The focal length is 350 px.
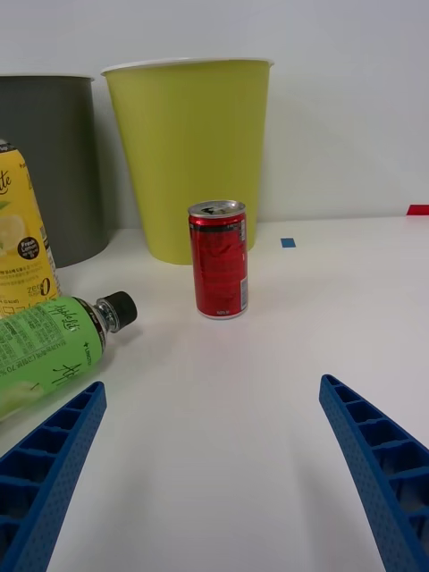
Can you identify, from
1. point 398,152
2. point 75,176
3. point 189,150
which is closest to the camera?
point 189,150

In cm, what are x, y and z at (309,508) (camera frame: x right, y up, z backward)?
(5.0, -11.6, -18.0)

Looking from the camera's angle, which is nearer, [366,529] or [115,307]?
[366,529]

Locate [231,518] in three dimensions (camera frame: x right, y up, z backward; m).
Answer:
(0.009, -0.119, -0.178)

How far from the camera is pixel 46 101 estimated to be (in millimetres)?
385

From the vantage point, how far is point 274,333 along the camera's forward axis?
31.8 centimetres

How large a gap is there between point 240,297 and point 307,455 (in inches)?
6.30

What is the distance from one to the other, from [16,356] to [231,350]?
0.532 feet

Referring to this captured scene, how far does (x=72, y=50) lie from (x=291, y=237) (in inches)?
16.19

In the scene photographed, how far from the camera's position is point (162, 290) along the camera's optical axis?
403 millimetres

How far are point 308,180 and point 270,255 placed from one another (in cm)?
18.1

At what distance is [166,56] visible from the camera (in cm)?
49.0

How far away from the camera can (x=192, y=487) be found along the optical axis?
0.194 meters

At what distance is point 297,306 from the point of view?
0.359 meters

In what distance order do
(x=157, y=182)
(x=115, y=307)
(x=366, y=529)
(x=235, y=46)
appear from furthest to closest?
(x=235, y=46), (x=157, y=182), (x=115, y=307), (x=366, y=529)

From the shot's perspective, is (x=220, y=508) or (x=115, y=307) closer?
(x=220, y=508)

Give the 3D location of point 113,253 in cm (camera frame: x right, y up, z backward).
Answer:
(-14.8, 4.9, -51.8)

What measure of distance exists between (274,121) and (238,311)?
1.119ft

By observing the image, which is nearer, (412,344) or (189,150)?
(412,344)

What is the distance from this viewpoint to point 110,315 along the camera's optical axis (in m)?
0.289

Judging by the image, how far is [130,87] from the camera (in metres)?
0.365

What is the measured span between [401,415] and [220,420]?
0.120 meters

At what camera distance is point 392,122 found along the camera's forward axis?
529 millimetres
